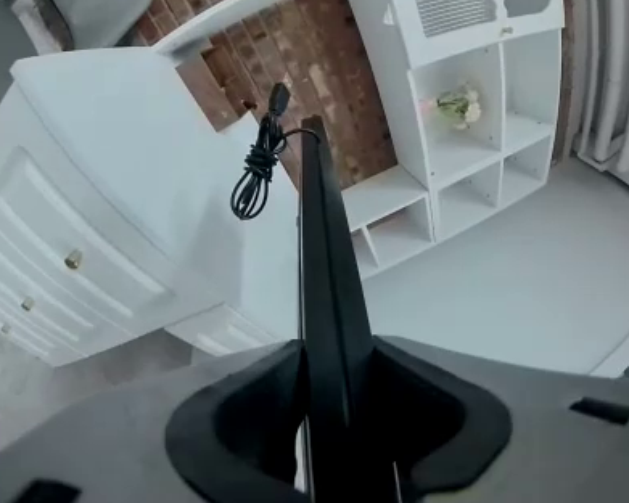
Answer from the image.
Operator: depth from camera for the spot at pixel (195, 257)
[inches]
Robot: 13 in.
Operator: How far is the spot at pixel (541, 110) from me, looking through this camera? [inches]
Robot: 26 in.
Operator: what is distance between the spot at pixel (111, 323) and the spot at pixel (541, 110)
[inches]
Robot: 59 in.
